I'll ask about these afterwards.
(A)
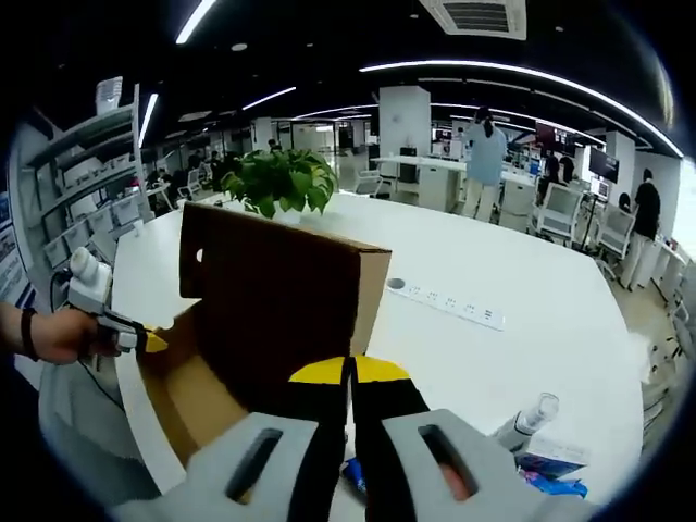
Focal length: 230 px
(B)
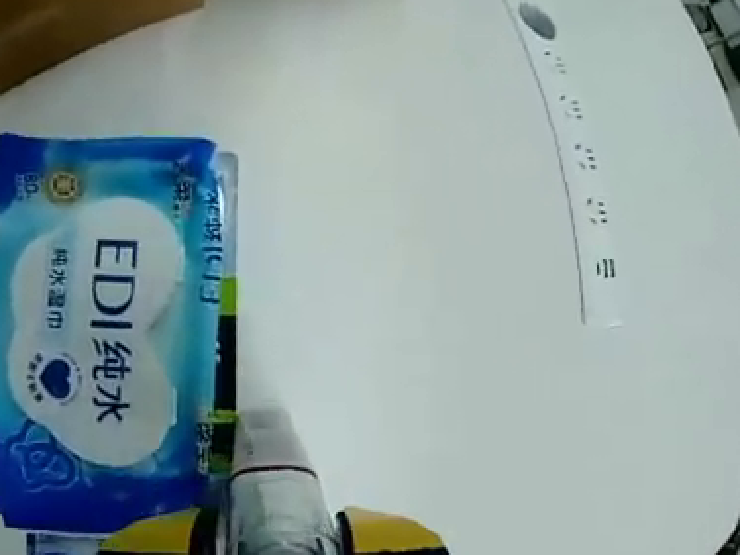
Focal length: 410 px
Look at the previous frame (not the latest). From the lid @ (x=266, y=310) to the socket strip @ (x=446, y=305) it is 0.348 m.
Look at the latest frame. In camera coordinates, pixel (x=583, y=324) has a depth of 0.264 m.
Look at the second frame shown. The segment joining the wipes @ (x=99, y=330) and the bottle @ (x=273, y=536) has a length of 0.105 m.
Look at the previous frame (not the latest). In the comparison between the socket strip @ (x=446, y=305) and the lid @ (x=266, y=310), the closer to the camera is the lid.
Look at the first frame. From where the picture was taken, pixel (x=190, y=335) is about 0.292 m away.
